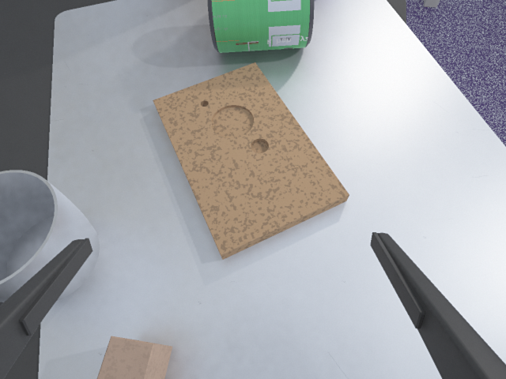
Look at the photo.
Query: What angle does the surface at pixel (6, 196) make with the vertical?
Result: 2 degrees
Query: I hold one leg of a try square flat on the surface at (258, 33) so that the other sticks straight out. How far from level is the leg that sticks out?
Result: 4 degrees
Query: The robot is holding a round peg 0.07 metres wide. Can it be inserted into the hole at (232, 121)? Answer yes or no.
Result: no
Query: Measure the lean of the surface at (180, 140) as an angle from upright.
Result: 90 degrees
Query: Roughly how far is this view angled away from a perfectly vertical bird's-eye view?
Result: 28 degrees
